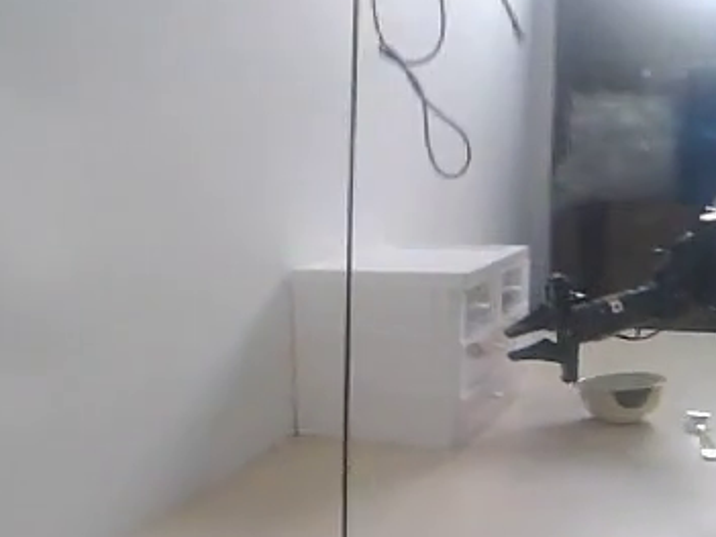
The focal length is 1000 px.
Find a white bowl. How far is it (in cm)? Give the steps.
Position in the image: (621, 393)
Edge pixels: (580, 398), (661, 398)
Apparent span = 661 − 580 = 81 px
True span ≈ 10.8 cm
Distance from the camera = focal length × true span ÷ apparent span = 1000 × 10.8 ÷ 81 = 133.3 cm
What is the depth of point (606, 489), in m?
1.149
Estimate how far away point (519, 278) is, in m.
1.466
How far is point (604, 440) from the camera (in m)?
1.322
